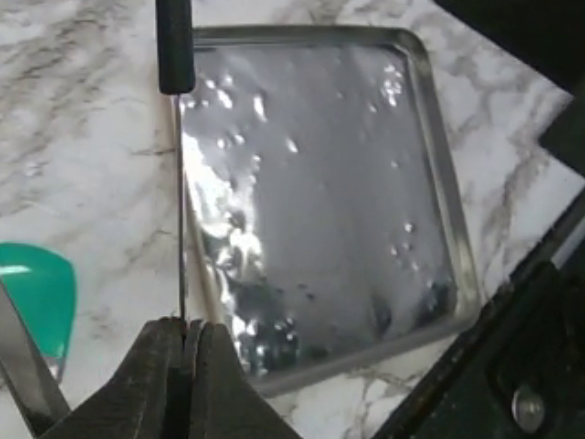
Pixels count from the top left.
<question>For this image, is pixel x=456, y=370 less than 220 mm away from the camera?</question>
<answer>No</answer>
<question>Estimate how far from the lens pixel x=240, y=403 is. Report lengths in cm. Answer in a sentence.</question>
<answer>From the lens, pixel x=240, y=403 is about 9.7 cm away.</answer>
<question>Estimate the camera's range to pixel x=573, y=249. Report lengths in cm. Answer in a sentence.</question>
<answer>Looking through the camera, pixel x=573, y=249 is about 52.7 cm away.</answer>
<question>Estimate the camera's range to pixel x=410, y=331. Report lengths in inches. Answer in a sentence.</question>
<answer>In this image, the depth of pixel x=410, y=331 is roughly 16.6 in.</answer>
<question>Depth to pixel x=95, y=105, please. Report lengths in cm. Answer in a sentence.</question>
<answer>The camera sees pixel x=95, y=105 at a depth of 32.6 cm.</answer>
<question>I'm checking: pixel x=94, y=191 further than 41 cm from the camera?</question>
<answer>No</answer>
